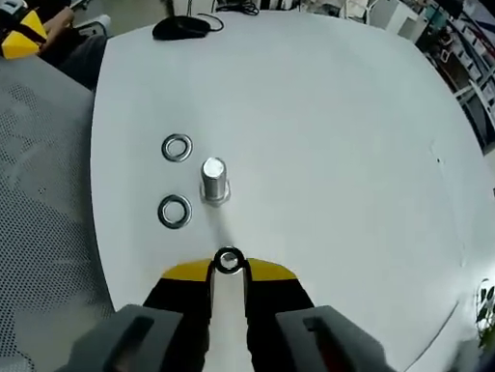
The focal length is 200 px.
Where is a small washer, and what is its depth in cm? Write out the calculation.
Pixel: (176, 138)
Edge pixels: (161, 147), (191, 147)
Size in the image = 191 - 161 = 30 px
Physical size: about 3.6 cm
Distance from the camera = focal length * physical size / size in the image = 200 * 3.6 / 30 = 24.0 cm
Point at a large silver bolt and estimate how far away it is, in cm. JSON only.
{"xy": [214, 187], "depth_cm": 16.9}
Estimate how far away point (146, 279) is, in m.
0.178
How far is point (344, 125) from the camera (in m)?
0.254
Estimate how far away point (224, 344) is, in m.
0.153
